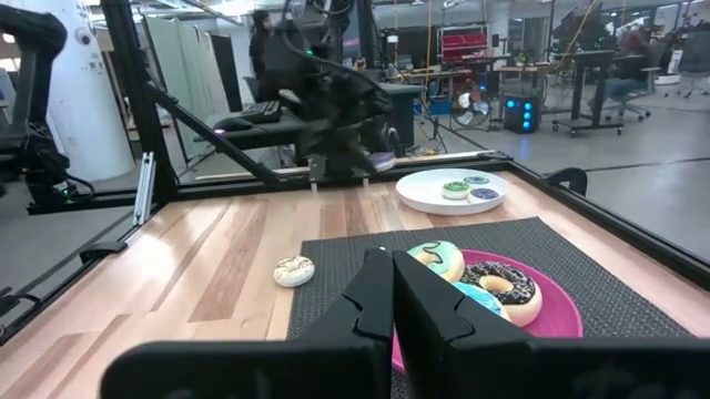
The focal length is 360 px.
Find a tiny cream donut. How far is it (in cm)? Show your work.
Position in the image: (294, 270)
Opposite edges: (274, 271), (314, 271)
Apparent size = 314 − 274 = 40 px
True size ≈ 4.8 cm
Depth = focal length × true size ÷ apparent size = 360 × 4.8 ÷ 40 = 43.2 cm
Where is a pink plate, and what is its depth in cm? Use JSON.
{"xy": [558, 321], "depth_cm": 31.3}
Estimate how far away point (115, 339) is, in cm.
36.1
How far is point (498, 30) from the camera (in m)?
3.544
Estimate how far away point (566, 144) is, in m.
3.485
